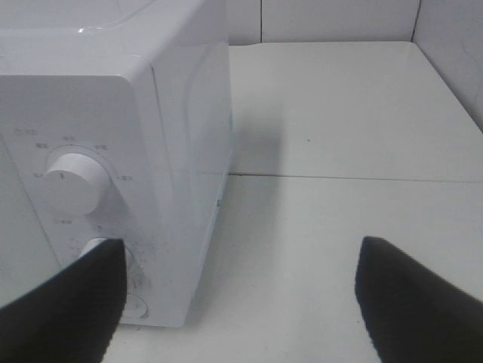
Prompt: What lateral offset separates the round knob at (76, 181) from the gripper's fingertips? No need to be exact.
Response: 10 centimeters left

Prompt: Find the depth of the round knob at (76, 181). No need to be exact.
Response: 23 centimeters

